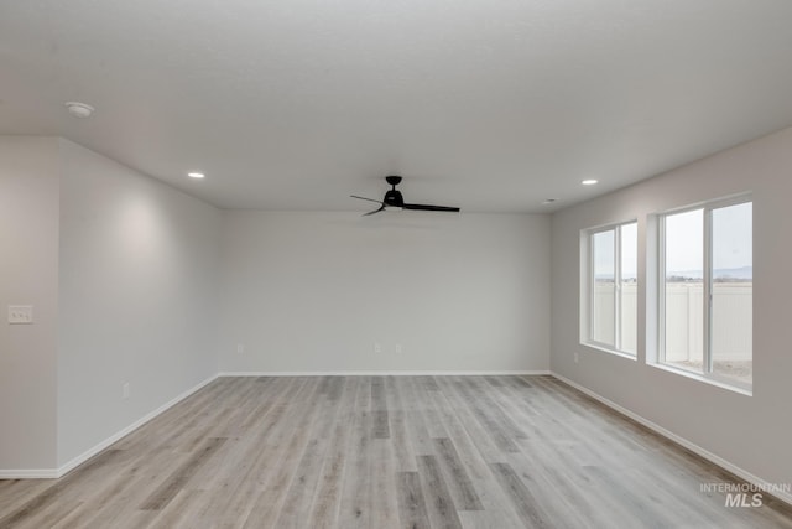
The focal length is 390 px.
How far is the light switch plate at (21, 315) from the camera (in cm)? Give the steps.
Edge pixels: (7, 314), (33, 314)
True span ≈ 18.8 cm
Span in the image = 33 - 7 = 26 px
Depth = focal length × true span / span in the image = 390 × 18.8 / 26 = 282.0 cm
